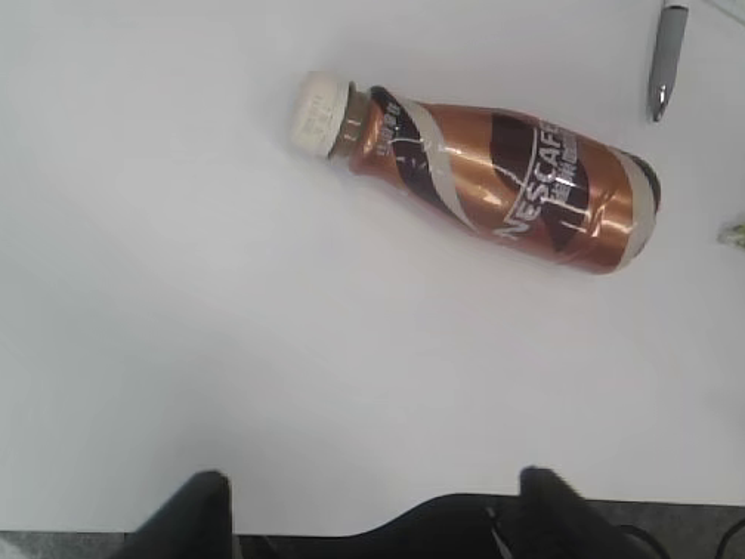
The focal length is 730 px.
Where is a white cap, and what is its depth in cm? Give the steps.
Location: (322, 96)
Edge pixels: (307, 152), (331, 74)
Apparent size = √((331 − 307)² + (152 − 74)²) = 82 px
Real size ≈ 3.2 cm
Distance from the camera = focal length × real size / apparent size = 730 × 3.2 / 82 = 28.5 cm
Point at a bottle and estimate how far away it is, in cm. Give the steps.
Location: (535, 188)
Edge pixels: (296, 107), (653, 226)
Apparent size = √((653 − 296)² + (226 − 107)²) = 376 px
Real size ≈ 16.3 cm
Distance from the camera = focal length × real size / apparent size = 730 × 16.3 / 376 = 31.6 cm
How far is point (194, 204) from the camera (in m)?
0.321
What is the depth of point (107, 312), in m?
0.318
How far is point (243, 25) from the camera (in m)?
0.318
